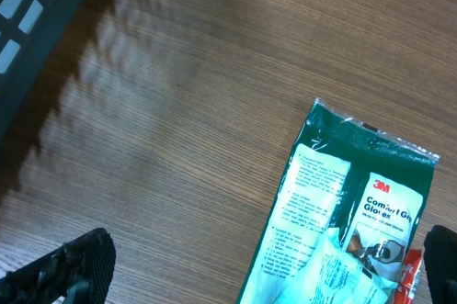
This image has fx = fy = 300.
From the camera's view, the hand is located, with respect to the red packet at [405, 291], on the left.
The long green packet at [358, 174] reaches the red packet at [405, 291] after moving, by the camera's directions, 3.0 centimeters to the right, 9.2 centimeters down and 3.0 centimeters back.
